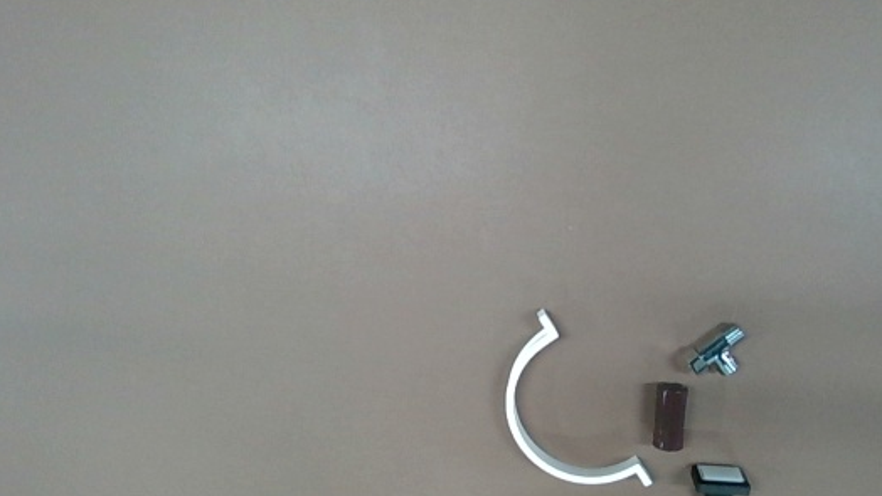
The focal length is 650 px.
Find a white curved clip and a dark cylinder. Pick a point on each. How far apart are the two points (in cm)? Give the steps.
White curved clip: pixel (632, 466), depth: about 63.2 cm
Dark cylinder: pixel (669, 427), depth: about 62.2 cm
Difference across the image: about 5.2 cm
Depth difference = 63.2 - 62.2 = 1.0 cm
Distance = sqrt(difference across the image^2 + depth difference^2) = sqrt(5.2^2 + 1.0^2) = 5.3 cm
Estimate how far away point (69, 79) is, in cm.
62.9
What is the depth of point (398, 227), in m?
0.632
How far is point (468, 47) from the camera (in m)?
0.602
